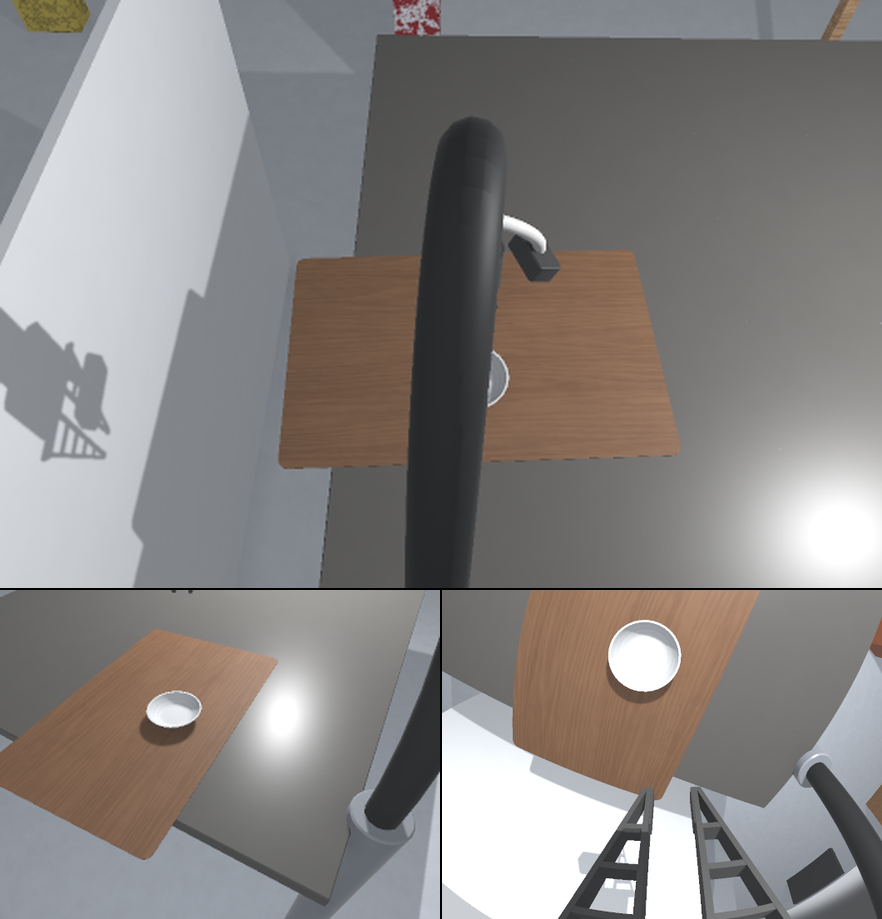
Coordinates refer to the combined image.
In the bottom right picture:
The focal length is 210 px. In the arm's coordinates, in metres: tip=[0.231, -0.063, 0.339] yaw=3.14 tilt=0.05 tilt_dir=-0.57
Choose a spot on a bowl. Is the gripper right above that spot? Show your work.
Bowl: pixel (644, 655)
Where the gripper would land: (677, 679)
Error right in the image ≈ -0.049 m
Error up in the image ≈ 0.039 m
Image right, in the arm's axes = (cos(yaw), sin(yaw)) = (cos(3.14), sin(3.14)) = (-1.000, 0.002)
Image up, in the arm's axes = (-sin(yaw), cos(yaw)) = (-0.002, -1.000)
Move = error right × image right + error up × image up = -0.049 × (-1.000, 0.002) + 0.039 × (-0.002, -1.000) = (0.049, -0.039) m
Goal = tip + move = (0.231, -0.063) + (0.049, -0.039) = (0.280, -0.102) m
Distance to move = √(0.049² + (-0.039)²) = 0.063 m
Lined up (within 0.02 m)? 0.063 ≥ 0.02, so no
